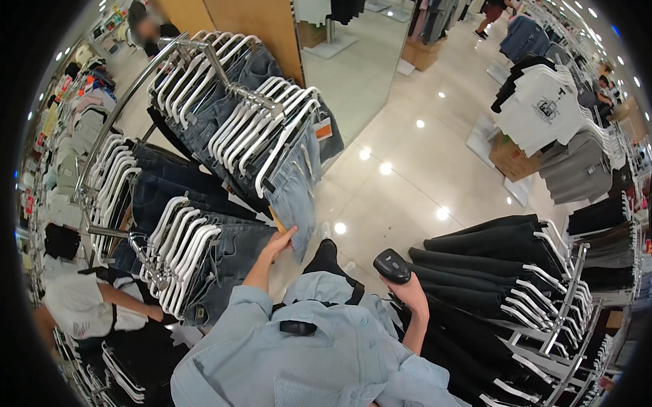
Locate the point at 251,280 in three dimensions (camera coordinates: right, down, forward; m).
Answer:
(-0.186, 0.190, 0.484)

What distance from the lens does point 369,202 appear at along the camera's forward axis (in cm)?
171.9

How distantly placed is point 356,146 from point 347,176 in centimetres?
28.0

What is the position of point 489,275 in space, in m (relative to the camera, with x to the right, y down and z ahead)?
(0.560, 0.251, 0.549)

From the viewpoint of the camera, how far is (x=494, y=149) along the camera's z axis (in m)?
1.621

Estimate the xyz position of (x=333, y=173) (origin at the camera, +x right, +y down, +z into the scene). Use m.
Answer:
(0.056, -0.239, 1.713)

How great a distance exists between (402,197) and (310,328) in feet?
4.900

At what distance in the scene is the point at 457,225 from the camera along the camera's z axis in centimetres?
145.6

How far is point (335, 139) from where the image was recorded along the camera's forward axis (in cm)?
96.8

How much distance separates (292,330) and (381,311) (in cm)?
30.1

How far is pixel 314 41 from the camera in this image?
1.880 m

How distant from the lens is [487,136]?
1.665 meters

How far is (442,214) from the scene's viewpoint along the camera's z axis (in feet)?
4.917

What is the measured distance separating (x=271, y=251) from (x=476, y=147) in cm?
206.3

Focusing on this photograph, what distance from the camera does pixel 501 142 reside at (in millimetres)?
1523

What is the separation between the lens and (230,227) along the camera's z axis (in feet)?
2.052

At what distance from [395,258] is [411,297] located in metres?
0.098

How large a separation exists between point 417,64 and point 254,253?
2.410 meters
